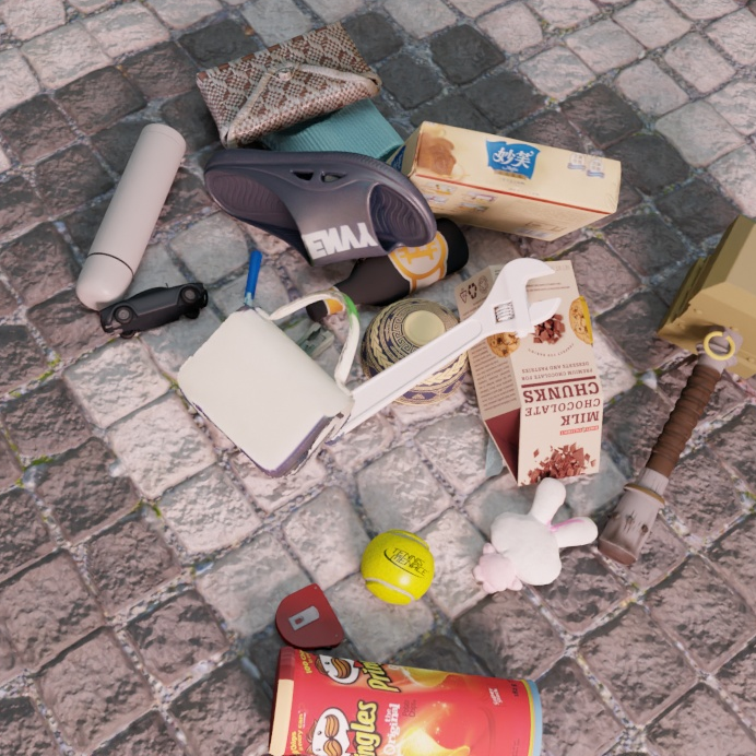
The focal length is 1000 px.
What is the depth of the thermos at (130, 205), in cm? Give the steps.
Opposite edges: (170, 126), (91, 309)
Physical size across the line of sight ≈ 21.2 cm
Size in pixels = √((170 − 91)² + (309 − 126)²) = 199 px
Distance = focal length × physical size / size in pixels = 1000 × 21.2 / 199 = 106.5 cm
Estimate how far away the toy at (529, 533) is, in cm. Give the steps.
Opposite edges: (491, 594), (586, 517)
Physical size across the line of sight ≈ 11.3 cm
Size in pixels = √((586 − 491)² + (594 − 517)²) = 122 px
Distance = focal length × physical size / size in pixels = 1000 × 11.3 / 122 = 92.6 cm
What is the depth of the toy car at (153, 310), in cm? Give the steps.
Opposite edges: (100, 324), (207, 293)
Physical size across the line of sight ≈ 11.4 cm
Size in pixels = √((207 − 100)² + (324 − 293)²) = 111 px
Distance = focal length × physical size / size in pixels = 1000 × 11.4 / 111 = 102.7 cm
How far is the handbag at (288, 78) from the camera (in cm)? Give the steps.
Opposite edges: (210, 114), (363, 58)
Physical size across the line of sight ≈ 18.0 cm
Size in pixels = √((363 − 210)² + (114 − 58)²) = 163 px
Distance = focal length × physical size / size in pixels = 1000 × 18.0 / 163 = 110.4 cm
